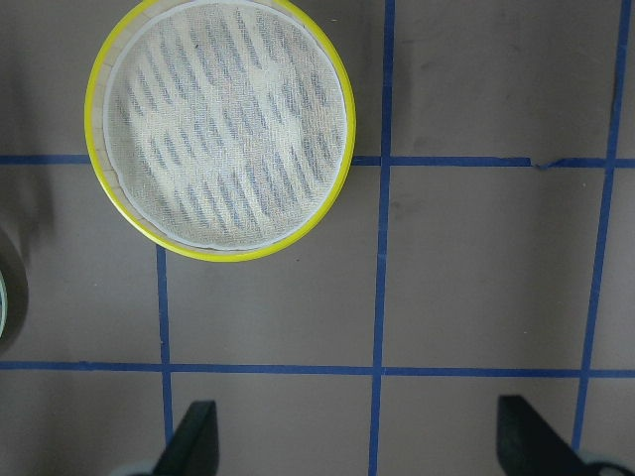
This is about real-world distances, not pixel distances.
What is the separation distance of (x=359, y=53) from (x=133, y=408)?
1.555 feet

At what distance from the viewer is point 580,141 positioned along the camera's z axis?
1.570 feet

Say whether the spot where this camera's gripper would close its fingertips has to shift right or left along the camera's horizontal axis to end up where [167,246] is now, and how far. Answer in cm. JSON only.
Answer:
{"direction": "left", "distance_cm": 13.7}

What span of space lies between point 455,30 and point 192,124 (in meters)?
0.276

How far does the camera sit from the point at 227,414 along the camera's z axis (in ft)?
1.783

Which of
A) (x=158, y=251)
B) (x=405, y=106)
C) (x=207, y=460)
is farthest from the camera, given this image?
(x=158, y=251)

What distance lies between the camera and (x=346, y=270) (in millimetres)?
509

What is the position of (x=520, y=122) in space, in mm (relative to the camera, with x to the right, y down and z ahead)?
(207, -119, 476)

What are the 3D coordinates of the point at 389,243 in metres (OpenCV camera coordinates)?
(0.076, 0.006, 0.502)

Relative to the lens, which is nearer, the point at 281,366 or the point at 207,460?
the point at 207,460

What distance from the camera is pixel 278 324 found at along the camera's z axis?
0.522 metres

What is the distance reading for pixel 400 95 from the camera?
0.473m

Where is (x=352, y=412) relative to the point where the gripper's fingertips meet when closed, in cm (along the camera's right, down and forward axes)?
(2.7, 14.6, 38.0)

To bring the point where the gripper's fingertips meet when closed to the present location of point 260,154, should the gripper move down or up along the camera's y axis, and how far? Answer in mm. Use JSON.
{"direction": "up", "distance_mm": 131}

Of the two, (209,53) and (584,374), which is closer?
(209,53)

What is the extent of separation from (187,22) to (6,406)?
0.491 meters

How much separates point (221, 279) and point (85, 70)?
0.847ft

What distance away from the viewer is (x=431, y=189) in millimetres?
490

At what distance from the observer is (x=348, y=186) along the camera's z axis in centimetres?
49.2

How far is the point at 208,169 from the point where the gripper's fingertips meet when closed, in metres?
0.295

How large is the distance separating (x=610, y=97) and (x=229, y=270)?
43.8cm

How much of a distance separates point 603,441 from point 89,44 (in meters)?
0.723

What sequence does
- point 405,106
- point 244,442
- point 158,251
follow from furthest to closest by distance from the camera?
1. point 244,442
2. point 158,251
3. point 405,106

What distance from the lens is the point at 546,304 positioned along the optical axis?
512mm

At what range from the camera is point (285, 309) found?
0.518 m

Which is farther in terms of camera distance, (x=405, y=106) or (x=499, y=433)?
(x=405, y=106)

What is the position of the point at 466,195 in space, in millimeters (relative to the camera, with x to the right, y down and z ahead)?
(157, -45, 491)
